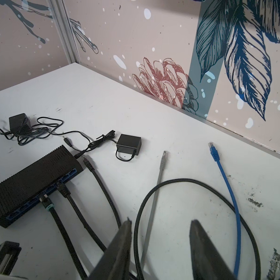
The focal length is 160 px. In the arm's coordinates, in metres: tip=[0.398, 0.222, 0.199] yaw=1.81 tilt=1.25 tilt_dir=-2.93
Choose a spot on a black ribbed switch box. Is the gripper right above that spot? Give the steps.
Black ribbed switch box: pixel (32, 184)
Going straight down, the gripper lands at: (149, 272)
Offset right in the image: about -0.215 m
Offset up in the image: about 0.115 m
Image right, in the arm's axes = (cos(yaw), sin(yaw)) = (cos(1.81), sin(1.81)) = (-0.237, 0.972)
Image up, in the arm's axes = (-sin(yaw), cos(yaw)) = (-0.972, -0.237)
Move = offset right * image right + offset up * image up = -0.215 * (-0.237, 0.972) + 0.115 * (-0.972, -0.237) = (-0.061, -0.236) m
Goal = tip + move = (0.398, 0.222) + (-0.061, -0.236) = (0.337, -0.014) m
Length of the move = sqrt((-0.061)^2 + (-0.236)^2) = 0.244 m
Lined up (within 0.02 m)? 0.244 >= 0.02, so no
